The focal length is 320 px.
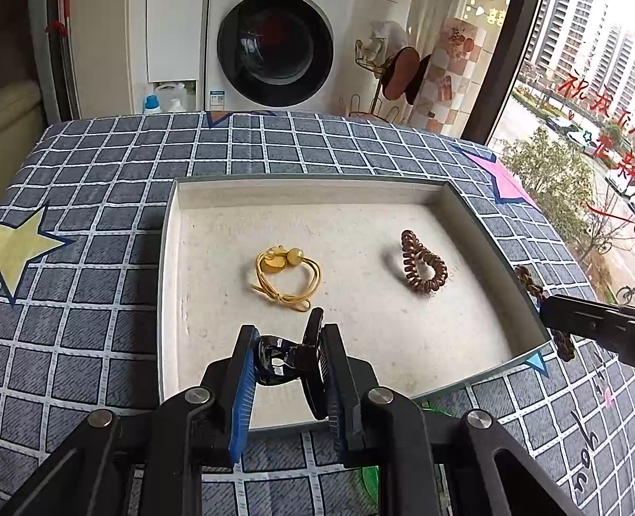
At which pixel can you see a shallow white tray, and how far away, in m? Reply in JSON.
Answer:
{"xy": [202, 312], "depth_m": 0.214}

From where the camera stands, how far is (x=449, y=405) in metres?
0.20

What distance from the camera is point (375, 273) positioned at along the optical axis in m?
0.27

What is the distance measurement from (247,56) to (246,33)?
0.336ft

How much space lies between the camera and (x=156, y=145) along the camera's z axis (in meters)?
0.35

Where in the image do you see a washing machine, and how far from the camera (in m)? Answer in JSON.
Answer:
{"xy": [275, 44], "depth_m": 1.059}

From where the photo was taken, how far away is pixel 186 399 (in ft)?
0.24

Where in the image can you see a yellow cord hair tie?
[287, 275]

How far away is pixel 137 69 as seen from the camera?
0.94 metres

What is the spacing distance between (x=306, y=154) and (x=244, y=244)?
0.577 ft

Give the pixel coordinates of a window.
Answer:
(612, 102)

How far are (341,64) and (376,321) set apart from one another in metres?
1.36

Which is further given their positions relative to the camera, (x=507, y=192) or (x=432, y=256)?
(x=507, y=192)

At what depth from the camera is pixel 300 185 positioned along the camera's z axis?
0.30m

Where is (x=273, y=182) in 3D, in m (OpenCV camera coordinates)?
(-0.039, -0.068, 0.286)

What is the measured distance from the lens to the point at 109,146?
33.2cm

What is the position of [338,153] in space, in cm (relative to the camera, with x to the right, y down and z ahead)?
(2.9, -13.4, 40.1)

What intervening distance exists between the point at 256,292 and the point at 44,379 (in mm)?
172

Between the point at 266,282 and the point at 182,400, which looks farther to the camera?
the point at 266,282

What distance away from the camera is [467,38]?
800 millimetres

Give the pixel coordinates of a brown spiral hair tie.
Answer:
[423,265]

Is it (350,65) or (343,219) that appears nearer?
(343,219)
